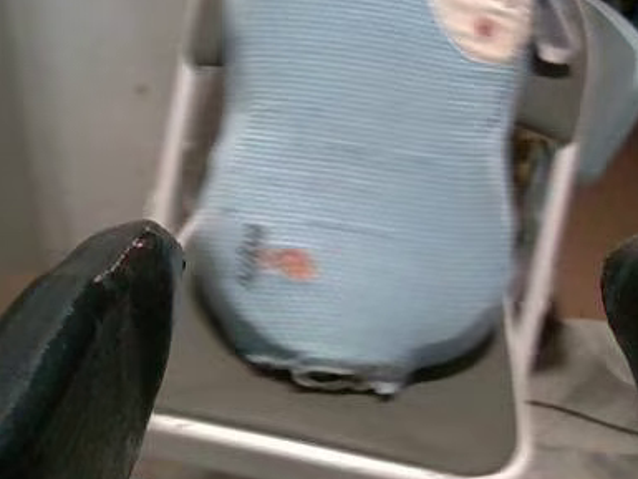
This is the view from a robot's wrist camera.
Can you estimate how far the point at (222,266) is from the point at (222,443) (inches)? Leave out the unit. 5.7
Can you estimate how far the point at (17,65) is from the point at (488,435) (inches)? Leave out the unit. 27.4
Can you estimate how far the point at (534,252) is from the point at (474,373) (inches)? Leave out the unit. 6.2
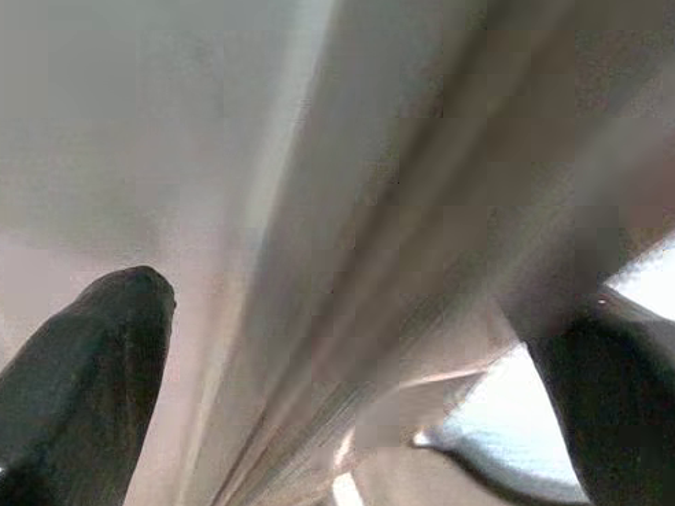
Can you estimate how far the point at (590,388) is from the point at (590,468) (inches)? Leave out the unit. 0.5
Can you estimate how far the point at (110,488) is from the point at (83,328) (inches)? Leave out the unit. 0.8
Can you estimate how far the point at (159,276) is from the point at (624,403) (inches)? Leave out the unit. 2.9
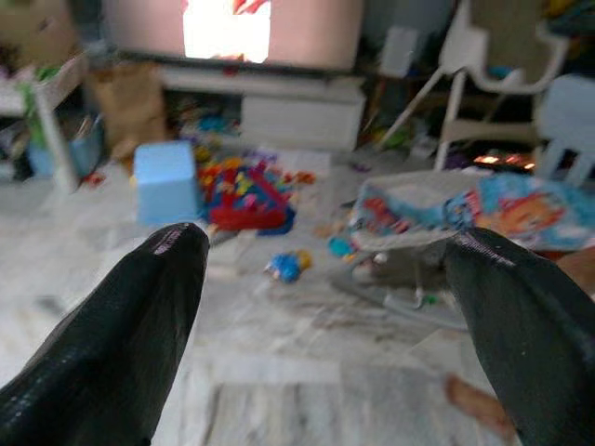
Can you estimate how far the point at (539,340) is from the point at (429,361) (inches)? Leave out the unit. 41.3
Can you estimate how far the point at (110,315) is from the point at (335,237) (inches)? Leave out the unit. 51.1
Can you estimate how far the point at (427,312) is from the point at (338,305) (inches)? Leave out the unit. 10.5
